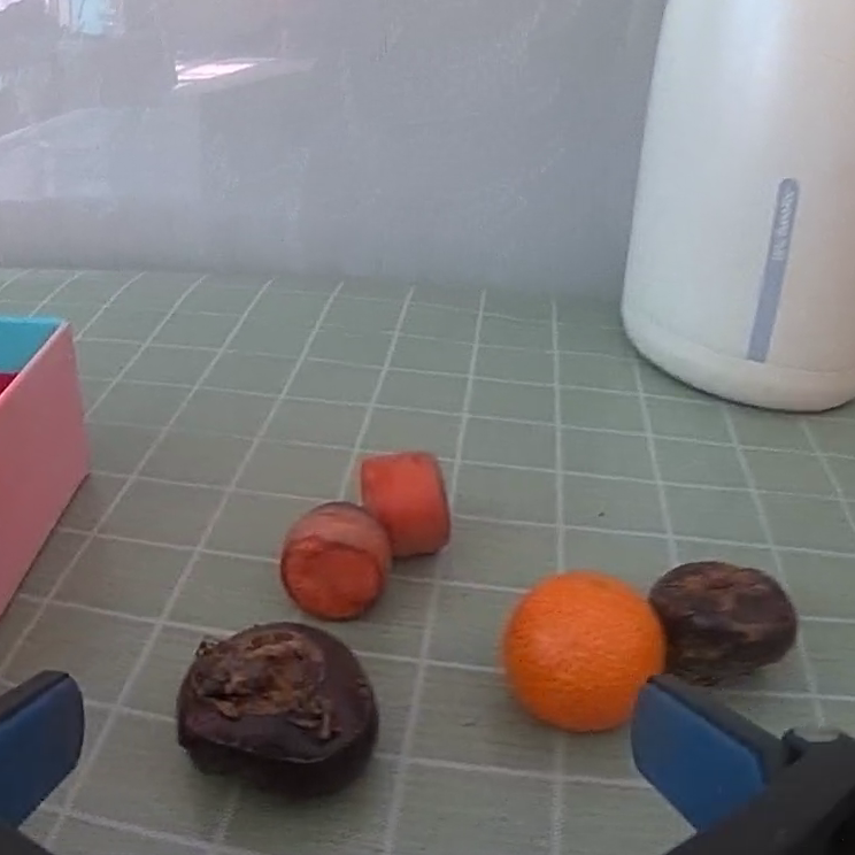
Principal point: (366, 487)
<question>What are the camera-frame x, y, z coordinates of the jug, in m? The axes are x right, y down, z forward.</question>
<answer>0.163, -0.118, 0.291</answer>
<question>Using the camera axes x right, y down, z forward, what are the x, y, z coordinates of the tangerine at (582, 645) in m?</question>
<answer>0.050, 0.038, 0.188</answer>
